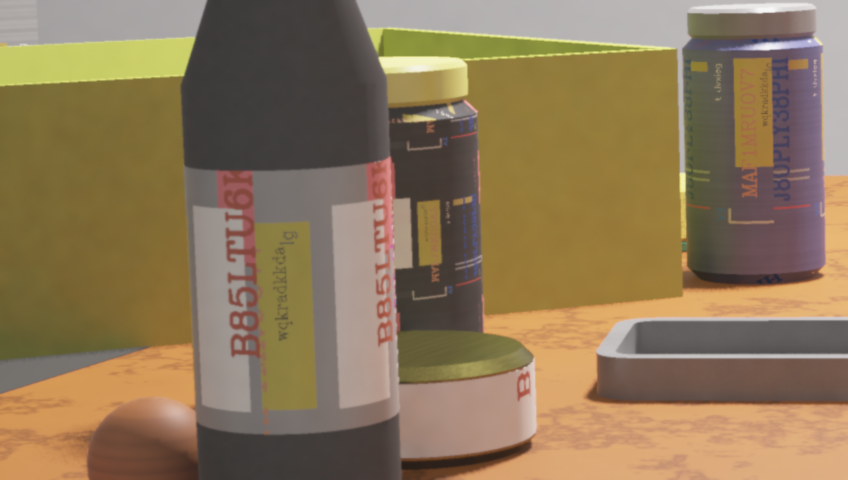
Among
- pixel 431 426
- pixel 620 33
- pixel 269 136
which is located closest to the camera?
pixel 269 136

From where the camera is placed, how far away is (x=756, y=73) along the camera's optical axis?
120.9cm

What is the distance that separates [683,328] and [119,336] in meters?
0.254

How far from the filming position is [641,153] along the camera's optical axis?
3.872 ft

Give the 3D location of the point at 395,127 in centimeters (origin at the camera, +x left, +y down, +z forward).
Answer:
(1.0, -4.1, 90.5)

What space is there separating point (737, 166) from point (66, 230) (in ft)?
1.113

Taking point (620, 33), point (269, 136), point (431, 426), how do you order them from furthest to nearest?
1. point (620, 33)
2. point (431, 426)
3. point (269, 136)

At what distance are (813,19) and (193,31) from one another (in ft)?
9.340

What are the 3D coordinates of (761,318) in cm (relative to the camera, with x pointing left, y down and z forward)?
(-13.9, 3.2, 102.2)

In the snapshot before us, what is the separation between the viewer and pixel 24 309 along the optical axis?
1.081 metres

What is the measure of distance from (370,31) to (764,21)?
0.389 metres

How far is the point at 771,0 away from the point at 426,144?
8.402 ft

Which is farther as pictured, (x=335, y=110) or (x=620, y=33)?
(x=620, y=33)

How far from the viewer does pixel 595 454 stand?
84.9 centimetres

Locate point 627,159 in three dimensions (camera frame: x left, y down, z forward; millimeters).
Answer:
(-97, -38, 1178)

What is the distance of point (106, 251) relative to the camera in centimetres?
109.2

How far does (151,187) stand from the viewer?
1096mm

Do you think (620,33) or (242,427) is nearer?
(242,427)

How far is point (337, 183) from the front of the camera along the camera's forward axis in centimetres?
69.7

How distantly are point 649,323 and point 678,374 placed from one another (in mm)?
90

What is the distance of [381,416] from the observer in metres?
0.714

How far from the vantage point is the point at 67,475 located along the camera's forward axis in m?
0.844

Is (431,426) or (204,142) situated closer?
(204,142)
